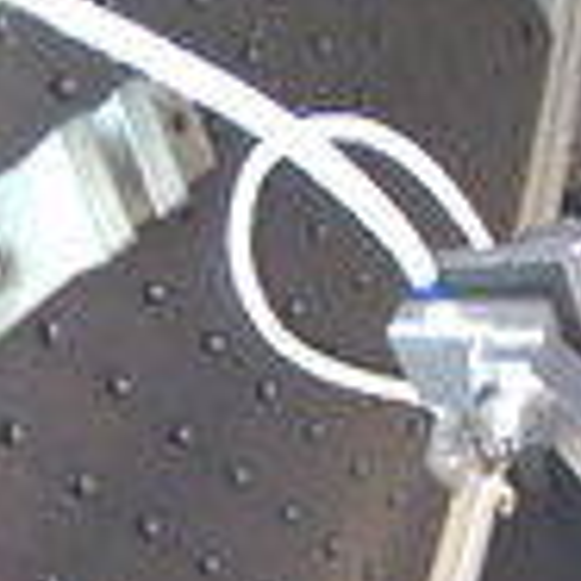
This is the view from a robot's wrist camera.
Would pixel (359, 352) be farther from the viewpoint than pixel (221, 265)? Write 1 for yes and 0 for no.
1

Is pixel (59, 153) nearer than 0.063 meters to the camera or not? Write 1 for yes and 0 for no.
0

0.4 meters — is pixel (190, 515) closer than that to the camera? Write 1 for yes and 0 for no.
1

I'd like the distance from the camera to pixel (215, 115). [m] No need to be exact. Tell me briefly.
About 0.21 meters from the camera.

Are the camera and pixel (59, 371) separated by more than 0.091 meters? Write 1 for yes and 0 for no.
1

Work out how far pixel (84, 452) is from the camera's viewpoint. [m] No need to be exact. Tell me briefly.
Roughly 0.18 meters.

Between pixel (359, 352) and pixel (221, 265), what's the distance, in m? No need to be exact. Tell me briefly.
About 0.06 meters, straight-line.

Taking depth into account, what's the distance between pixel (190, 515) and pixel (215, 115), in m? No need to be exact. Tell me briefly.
They're about 0.10 meters apart.

